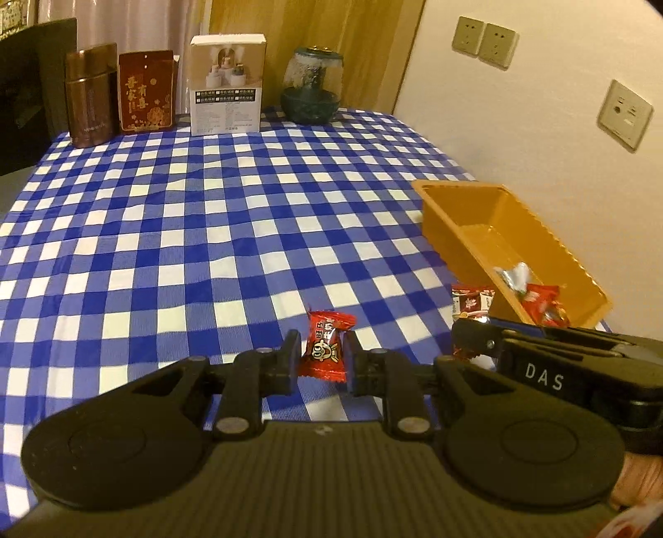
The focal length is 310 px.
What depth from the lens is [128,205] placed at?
13.81 inches

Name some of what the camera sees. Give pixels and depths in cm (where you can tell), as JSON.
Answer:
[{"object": "brown flask", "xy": [89, 95], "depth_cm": 38.1}, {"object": "red candy", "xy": [327, 348], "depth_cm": 14.7}, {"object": "white box", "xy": [226, 83], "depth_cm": 46.8}, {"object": "glass dome", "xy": [313, 87]}, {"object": "red packet", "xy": [145, 91], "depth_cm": 44.2}]

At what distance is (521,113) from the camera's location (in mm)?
450

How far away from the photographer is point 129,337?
23.0cm

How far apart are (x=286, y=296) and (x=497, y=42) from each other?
0.629m

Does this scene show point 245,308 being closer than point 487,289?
No

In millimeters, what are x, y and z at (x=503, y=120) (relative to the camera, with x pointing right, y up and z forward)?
(359, 281, 492)

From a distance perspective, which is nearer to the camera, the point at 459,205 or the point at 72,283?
the point at 72,283

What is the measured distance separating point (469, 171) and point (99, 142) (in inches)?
30.23

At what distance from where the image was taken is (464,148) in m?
0.605

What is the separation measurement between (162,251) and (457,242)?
0.328m

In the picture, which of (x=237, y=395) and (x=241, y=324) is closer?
(x=237, y=395)

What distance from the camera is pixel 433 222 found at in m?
0.365

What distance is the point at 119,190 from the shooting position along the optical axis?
0.367m

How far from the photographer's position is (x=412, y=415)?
0.207ft

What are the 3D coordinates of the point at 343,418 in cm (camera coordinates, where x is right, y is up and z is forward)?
(1.6, -12.3, 22.0)

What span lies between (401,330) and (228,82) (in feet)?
1.612

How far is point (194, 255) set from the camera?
315 mm
